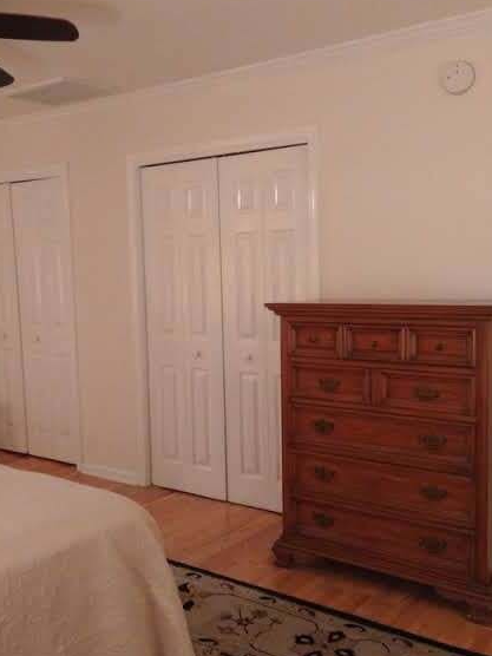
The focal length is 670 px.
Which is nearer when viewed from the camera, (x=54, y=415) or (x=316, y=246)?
(x=316, y=246)

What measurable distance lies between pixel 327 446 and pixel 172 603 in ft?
3.92

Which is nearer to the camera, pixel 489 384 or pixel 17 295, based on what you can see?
pixel 489 384

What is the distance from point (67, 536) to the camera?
65.5 inches

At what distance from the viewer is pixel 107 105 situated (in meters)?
3.99

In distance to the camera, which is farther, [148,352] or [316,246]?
[148,352]

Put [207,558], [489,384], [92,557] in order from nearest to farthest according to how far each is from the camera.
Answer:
[92,557] → [489,384] → [207,558]

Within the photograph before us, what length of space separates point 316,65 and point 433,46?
568mm

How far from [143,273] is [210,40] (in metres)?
1.44

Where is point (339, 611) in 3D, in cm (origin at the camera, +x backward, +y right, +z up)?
(-258, 36, -110)

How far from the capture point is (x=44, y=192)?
4395mm

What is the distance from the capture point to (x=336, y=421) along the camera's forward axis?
2.81 metres

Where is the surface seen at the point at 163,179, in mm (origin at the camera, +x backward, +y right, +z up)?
(-3877, -478, 853)

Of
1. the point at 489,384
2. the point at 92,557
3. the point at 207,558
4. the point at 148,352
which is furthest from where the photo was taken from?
the point at 148,352

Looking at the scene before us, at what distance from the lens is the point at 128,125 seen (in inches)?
155

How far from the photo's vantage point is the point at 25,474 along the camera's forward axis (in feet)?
6.95

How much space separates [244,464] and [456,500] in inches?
56.8

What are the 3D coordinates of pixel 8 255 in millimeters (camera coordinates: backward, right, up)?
(-4640, -1649, 503)

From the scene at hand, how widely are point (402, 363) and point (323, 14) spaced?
4.78ft

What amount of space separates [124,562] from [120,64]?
99.0 inches

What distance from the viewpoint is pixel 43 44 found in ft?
9.87

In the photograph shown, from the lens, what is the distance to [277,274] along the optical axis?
11.5ft

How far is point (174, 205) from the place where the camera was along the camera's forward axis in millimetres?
3840
